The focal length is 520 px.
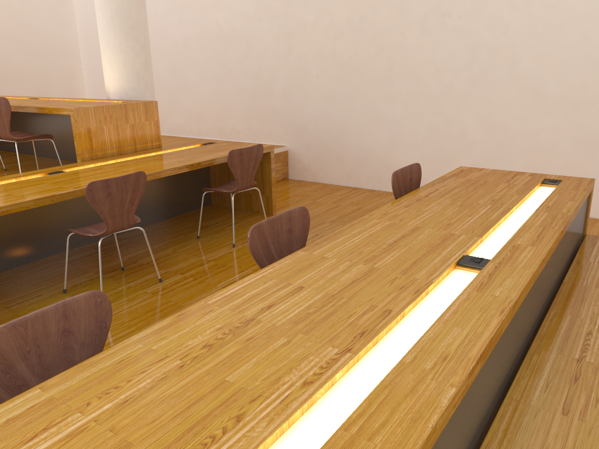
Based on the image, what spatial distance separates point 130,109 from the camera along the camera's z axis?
4042mm

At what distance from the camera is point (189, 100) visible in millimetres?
6482

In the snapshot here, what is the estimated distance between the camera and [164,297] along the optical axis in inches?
116

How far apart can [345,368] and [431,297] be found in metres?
0.49

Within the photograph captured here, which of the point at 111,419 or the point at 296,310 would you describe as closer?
the point at 111,419

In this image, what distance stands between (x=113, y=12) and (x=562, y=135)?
12.6 ft

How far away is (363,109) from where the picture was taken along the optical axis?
516 centimetres

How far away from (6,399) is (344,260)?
106 cm

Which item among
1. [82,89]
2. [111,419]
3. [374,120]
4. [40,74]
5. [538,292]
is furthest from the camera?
[82,89]

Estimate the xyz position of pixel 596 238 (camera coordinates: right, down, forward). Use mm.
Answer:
(1654, 76, 2885)

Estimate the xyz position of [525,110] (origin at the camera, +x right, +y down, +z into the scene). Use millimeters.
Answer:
(1879, -953, 4323)

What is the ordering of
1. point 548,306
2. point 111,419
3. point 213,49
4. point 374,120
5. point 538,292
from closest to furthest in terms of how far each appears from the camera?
1. point 111,419
2. point 538,292
3. point 548,306
4. point 374,120
5. point 213,49

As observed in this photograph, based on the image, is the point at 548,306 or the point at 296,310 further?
the point at 548,306

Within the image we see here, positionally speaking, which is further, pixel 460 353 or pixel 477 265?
pixel 477 265

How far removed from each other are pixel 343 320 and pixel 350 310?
0.06 m

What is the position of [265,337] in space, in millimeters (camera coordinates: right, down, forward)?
(-84, 281, 1294)

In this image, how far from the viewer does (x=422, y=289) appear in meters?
1.55

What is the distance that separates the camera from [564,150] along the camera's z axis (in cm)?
423

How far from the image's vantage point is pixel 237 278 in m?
3.18

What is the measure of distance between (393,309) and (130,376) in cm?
70

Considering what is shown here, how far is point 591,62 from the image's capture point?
3973mm

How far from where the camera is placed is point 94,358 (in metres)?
1.21

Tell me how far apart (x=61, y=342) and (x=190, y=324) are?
1.05ft
